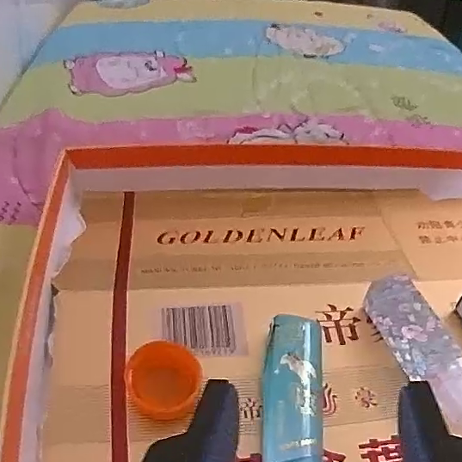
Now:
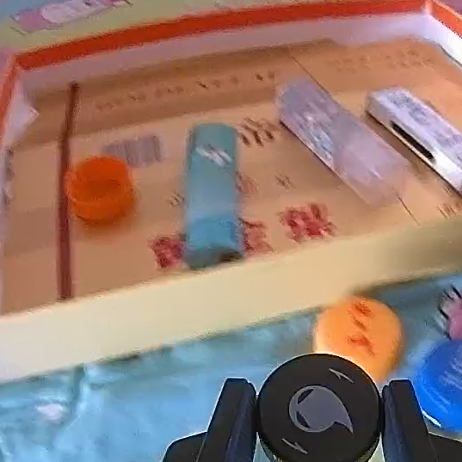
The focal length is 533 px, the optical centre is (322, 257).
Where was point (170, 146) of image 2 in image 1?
[244, 330]
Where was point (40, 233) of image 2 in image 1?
[91, 420]
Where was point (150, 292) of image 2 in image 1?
out of view
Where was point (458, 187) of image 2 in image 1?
out of view
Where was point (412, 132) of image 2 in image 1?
out of view
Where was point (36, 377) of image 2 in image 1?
out of view
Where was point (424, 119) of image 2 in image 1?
out of view
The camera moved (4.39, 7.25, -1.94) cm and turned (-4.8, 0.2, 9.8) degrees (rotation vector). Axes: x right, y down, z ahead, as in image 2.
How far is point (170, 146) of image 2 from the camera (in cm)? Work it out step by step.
In image 1: (244, 330)
Lens distortion: too large to triangulate
Estimated depth ≈ 25.2 cm
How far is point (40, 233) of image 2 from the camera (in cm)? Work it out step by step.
In image 1: (91, 420)
Lens distortion: too large to triangulate
Estimated depth ≈ 21.0 cm
